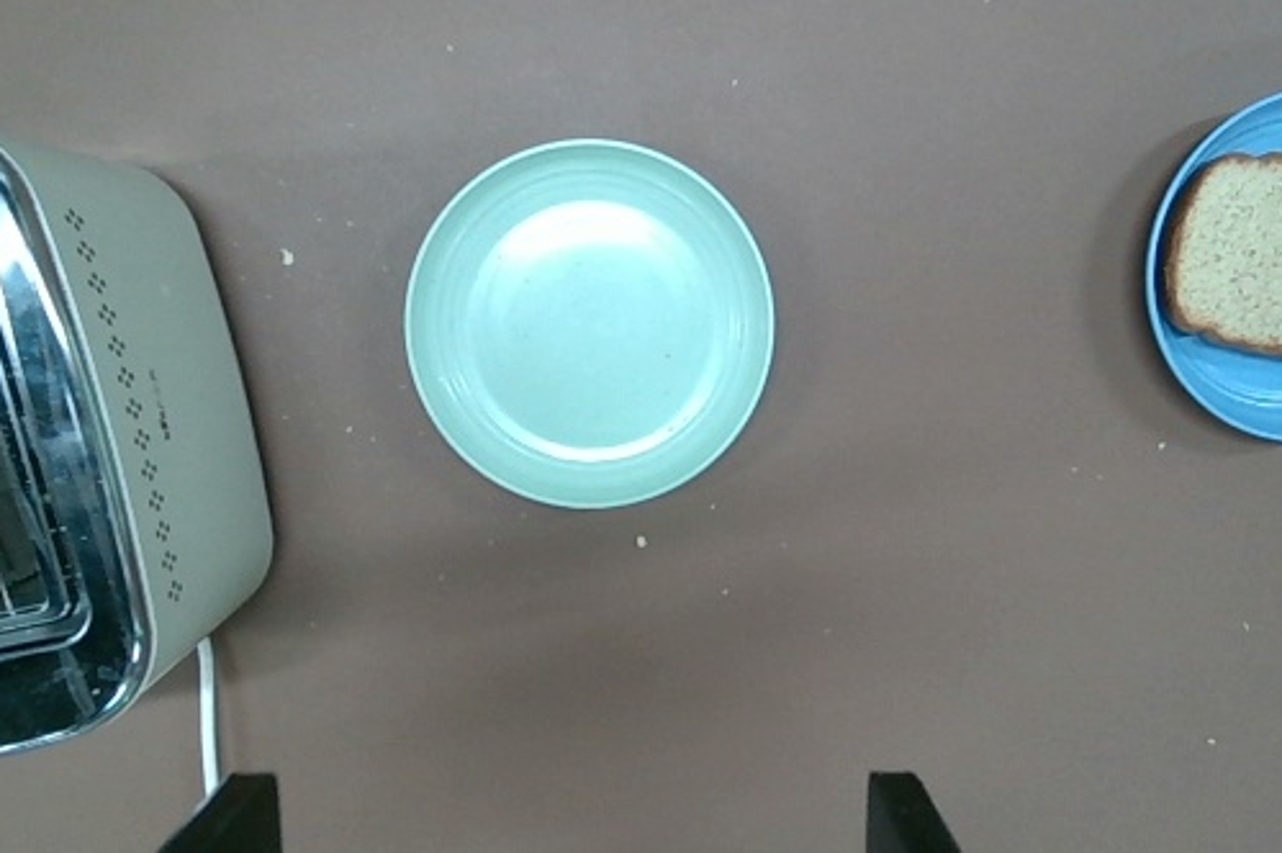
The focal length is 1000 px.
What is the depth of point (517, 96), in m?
0.543
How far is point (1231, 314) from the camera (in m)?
0.551
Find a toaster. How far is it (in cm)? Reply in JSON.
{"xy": [24, 335], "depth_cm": 37.0}
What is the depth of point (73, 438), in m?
0.377
